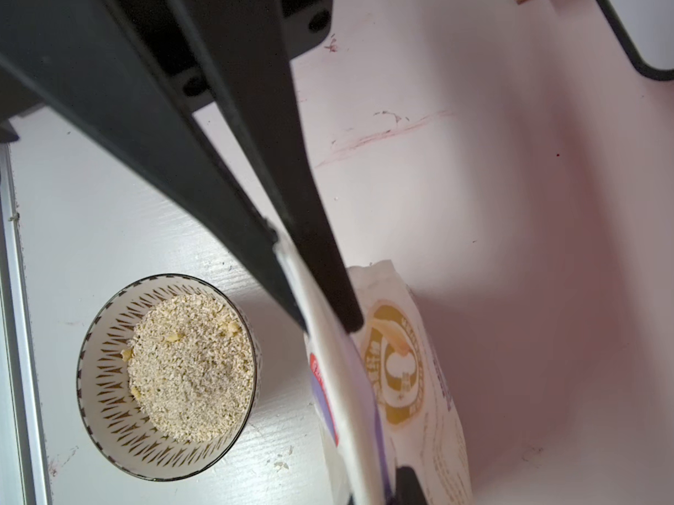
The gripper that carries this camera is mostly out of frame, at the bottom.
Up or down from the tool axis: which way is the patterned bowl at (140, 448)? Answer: Go down.
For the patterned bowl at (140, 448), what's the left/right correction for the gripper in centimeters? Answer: Should be 15.3 cm to the left.
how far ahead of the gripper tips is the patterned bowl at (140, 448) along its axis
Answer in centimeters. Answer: The patterned bowl at (140, 448): 10.0 cm.
